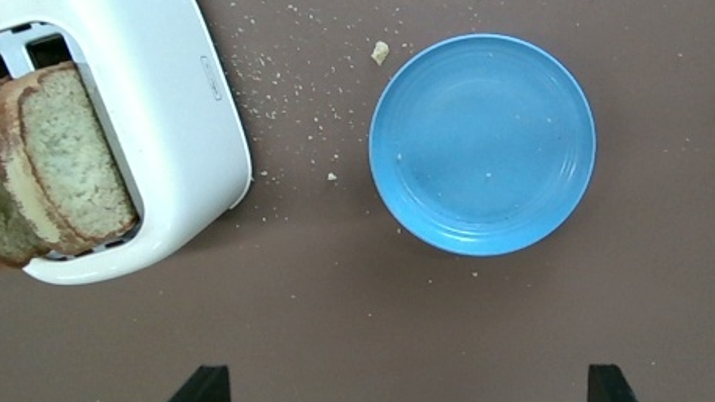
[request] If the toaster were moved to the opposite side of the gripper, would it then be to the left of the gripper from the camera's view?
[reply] no
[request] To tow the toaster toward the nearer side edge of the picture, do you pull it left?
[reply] yes
